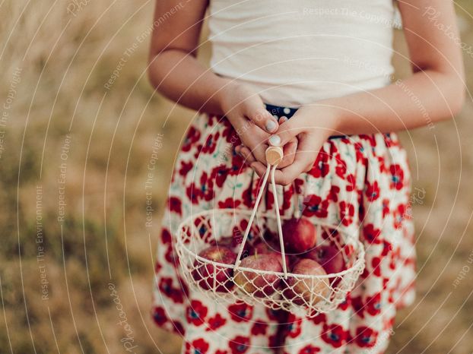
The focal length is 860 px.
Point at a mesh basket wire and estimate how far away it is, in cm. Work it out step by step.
Location: (256, 280)
Edges: (176, 239), (357, 279)
Size in the image = sqrt((357 - 176)^2 + (279 - 239)^2) = 185 px
Real size ≈ 25.1 cm
Distance from the camera = focal length * real size / size in the image = 860 * 25.1 / 185 = 116.7 cm
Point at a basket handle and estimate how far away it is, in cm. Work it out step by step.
Location: (271, 170)
Edges: (274, 146), (286, 276)
Size in the image = sqrt((286 - 274)^2 + (276 - 146)^2) = 131 px
Real size ≈ 16.7 cm
Distance from the camera = focal length * real size / size in the image = 860 * 16.7 / 131 = 109.6 cm
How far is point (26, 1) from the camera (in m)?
1.49
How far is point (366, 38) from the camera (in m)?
1.23
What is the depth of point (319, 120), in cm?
116.2
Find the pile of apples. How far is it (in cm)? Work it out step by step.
Location: (272, 261)
Edges: (192, 272), (344, 261)
Size in the image = sqrt((344 - 192)^2 + (272 - 261)^2) = 152 px
Real size ≈ 20.5 cm
Distance from the camera = focal length * real size / size in the image = 860 * 20.5 / 152 = 116.0 cm
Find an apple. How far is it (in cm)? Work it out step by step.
Location: (256, 278)
Edges: (235, 283), (280, 264)
Size in the image = sqrt((280 - 235)^2 + (283 - 264)^2) = 49 px
Real size ≈ 6.5 cm
Distance from the camera = focal length * real size / size in the image = 860 * 6.5 / 49 = 114.1 cm
